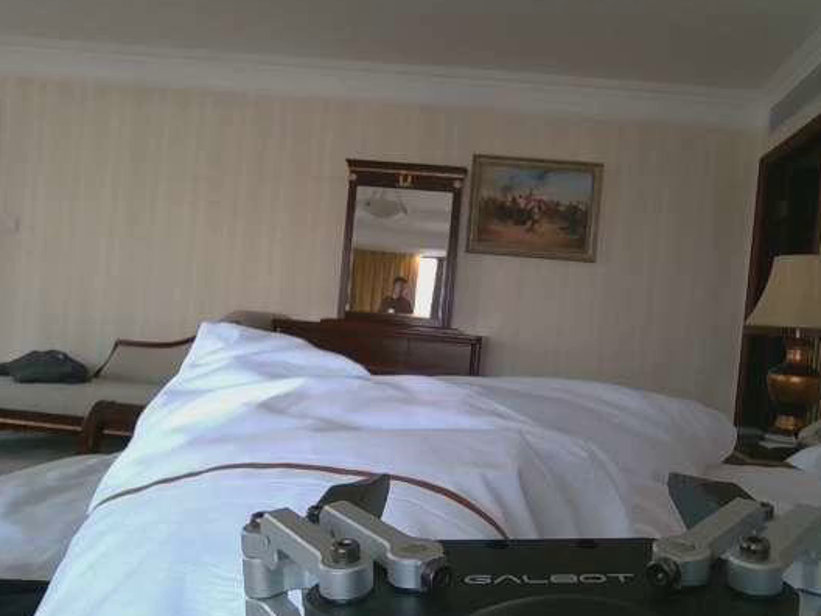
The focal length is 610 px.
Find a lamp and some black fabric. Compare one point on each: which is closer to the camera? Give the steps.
Lamp: at (800, 305), depth ≈ 231.4 cm
Black fabric: at (25, 595), depth ≈ 51.0 cm
Comparison: 51.0 < 231.4
Closer to the camera: black fabric
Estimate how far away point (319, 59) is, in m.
3.700
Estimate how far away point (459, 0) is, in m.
2.914
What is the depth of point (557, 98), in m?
3.691
